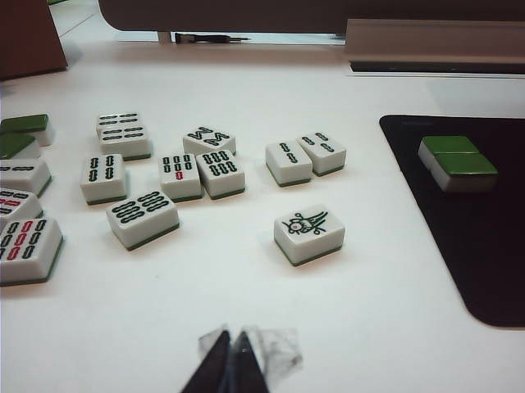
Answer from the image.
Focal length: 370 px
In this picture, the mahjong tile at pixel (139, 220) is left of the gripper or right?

left

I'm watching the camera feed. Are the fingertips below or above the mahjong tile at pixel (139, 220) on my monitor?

below

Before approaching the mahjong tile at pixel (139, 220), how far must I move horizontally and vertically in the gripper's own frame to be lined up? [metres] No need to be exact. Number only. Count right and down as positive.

(-0.09, 0.07)

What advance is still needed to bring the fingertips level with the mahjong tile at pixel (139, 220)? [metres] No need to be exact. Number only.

0.16

